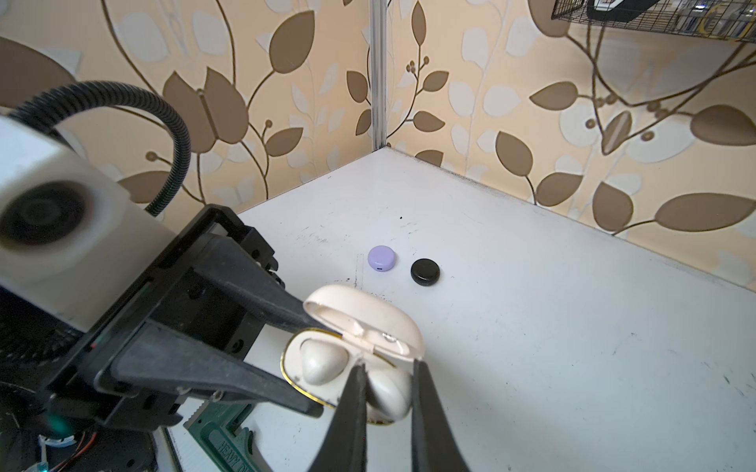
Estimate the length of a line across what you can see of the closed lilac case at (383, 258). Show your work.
Real size ~ 5.0 cm
Opposite edges: (367, 256), (396, 260)
Apparent size = sqrt((396 - 367)**2 + (260 - 256)**2) = 29 px
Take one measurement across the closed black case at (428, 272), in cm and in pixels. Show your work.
Real size ~ 4.8 cm
Opposite edges: (410, 272), (440, 272)
Apparent size = 440 - 410 = 30 px
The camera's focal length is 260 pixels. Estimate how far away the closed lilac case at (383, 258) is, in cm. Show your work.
Depth = focal length * real size / apparent size = 260 * 5.0 / 29 = 44.8 cm
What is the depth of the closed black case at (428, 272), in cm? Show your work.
Depth = focal length * real size / apparent size = 260 * 4.8 / 30 = 41.6 cm
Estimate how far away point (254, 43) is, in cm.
53.6
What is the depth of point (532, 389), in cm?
32.4
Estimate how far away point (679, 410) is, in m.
0.31
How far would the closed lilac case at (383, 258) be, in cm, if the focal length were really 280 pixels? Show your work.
Depth = focal length * real size / apparent size = 280 * 5.0 / 29 = 48.3 cm
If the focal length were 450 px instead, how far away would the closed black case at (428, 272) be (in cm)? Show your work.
Depth = focal length * real size / apparent size = 450 * 4.8 / 30 = 72.0 cm
